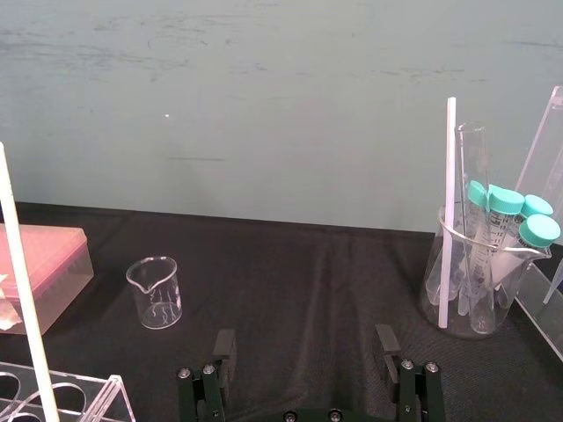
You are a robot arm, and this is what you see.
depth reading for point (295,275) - 0.358 meters
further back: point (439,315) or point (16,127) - point (16,127)
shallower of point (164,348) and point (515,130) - point (164,348)
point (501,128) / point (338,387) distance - 0.597 meters
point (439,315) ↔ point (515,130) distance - 0.509 meters
